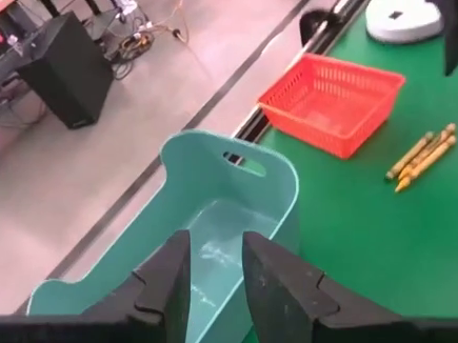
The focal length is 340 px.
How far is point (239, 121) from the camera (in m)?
1.854
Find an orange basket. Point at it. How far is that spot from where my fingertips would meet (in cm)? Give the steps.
Where the fingertips would meet: pixel (217, 245), depth ≈ 11.0 cm
Orange basket: pixel (326, 103), depth ≈ 49.5 cm
Forward = object depth − fingertip depth = 49.5 − 11.0 = 38.5 cm
Right of the fingertips ≈ 19.5 cm
Down from the fingertips ≈ -14.0 cm
Distance = √(forward² + right² + down²) = √(38.5² + 19.5² + (-14.0)²) = 45.4 cm
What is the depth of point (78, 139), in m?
2.466
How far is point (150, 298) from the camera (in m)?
0.064
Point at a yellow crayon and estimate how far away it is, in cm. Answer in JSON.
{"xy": [451, 141], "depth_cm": 38.0}
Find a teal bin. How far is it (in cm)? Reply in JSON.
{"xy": [219, 199], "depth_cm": 46.2}
